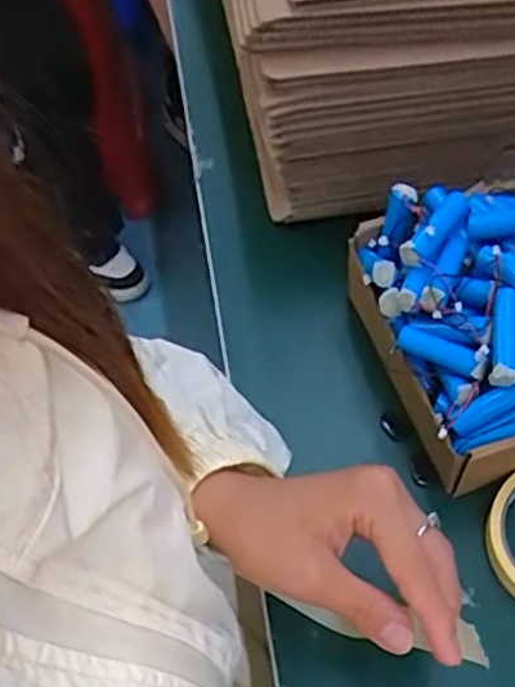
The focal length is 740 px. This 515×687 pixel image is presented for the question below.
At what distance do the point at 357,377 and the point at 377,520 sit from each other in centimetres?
19.0

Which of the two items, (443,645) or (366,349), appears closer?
(443,645)

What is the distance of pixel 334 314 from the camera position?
49.6 cm

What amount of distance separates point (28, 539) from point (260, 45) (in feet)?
1.135

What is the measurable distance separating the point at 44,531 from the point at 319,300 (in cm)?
32.9

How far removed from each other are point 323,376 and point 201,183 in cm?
17.3

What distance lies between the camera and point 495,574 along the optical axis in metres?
0.384

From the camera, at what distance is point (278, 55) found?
459 mm

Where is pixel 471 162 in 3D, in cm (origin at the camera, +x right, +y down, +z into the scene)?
(14.4, -11.7, 50.9)

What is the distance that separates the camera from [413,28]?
44.7cm

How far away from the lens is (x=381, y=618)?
11.20 inches

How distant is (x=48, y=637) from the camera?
0.660 ft

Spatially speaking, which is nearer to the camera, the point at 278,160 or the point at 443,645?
the point at 443,645

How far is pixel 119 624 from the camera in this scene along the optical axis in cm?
22.1

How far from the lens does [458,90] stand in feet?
1.538

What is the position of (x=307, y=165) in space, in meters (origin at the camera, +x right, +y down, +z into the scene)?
(0.034, -0.106, 0.495)

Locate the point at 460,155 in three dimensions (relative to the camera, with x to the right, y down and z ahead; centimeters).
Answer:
(13.4, -12.0, 50.5)

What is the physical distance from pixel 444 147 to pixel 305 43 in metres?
0.108

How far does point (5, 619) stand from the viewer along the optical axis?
0.630 ft

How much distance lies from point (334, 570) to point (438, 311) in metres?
0.158
